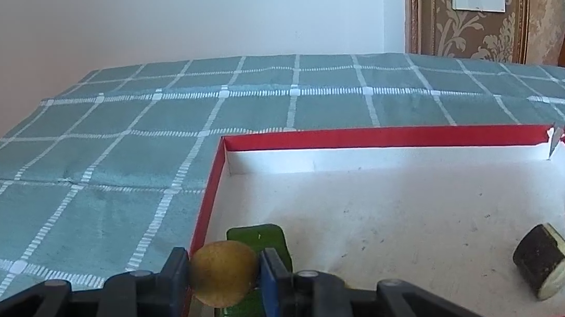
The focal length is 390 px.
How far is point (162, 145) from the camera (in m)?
0.386
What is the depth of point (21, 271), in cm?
24.5
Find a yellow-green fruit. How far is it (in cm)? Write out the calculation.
Location: (223, 268)
Opposite edges: (223, 240), (223, 307)
Apparent size = 307 - 240 = 67 px
True size: about 2.5 cm
Depth = focal length * true size / apparent size = 390 * 2.5 / 67 = 14.6 cm
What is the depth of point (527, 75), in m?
0.473
